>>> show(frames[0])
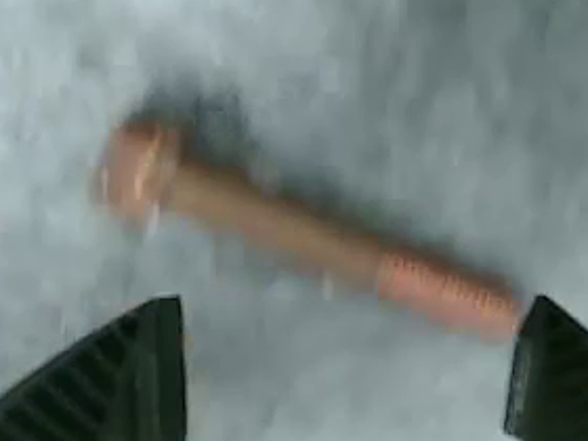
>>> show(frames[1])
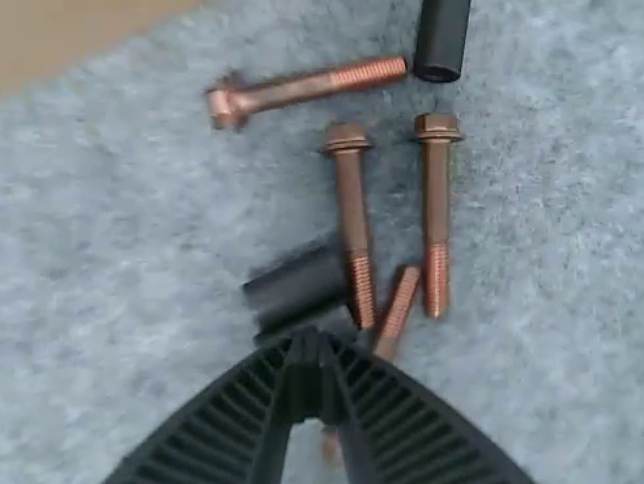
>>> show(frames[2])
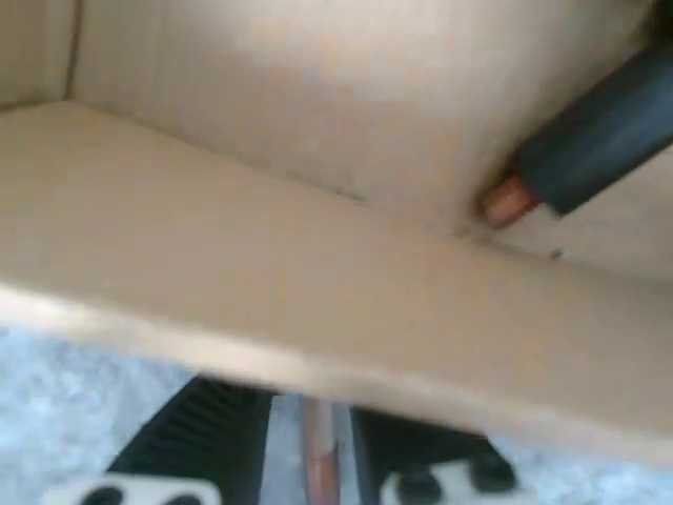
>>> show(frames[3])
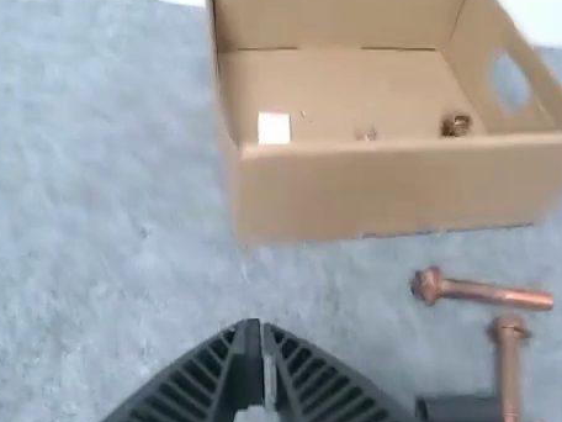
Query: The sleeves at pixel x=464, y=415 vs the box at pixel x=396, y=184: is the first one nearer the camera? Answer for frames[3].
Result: yes
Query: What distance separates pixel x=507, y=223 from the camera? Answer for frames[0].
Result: roughly 159 millimetres
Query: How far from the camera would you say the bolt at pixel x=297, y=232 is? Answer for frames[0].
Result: roughly 158 millimetres
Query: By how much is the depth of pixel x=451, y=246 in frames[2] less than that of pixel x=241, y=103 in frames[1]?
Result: 111 millimetres
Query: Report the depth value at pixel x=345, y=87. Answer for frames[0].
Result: roughly 146 millimetres
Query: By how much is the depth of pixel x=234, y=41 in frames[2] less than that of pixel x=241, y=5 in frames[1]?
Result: 132 millimetres
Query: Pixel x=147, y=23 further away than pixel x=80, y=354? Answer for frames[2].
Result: no
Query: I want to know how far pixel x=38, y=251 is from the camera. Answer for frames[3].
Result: roughly 282 millimetres
